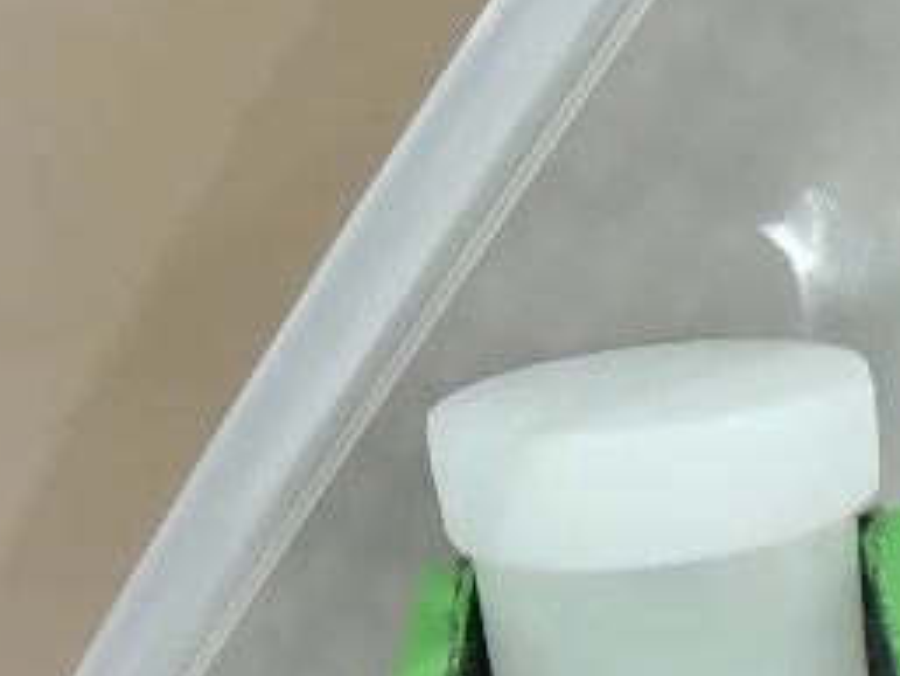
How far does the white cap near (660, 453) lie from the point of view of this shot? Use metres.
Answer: The camera is 0.121 metres from the white cap near (660, 453).
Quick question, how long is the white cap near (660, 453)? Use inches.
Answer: Best guess, 1.8 inches.
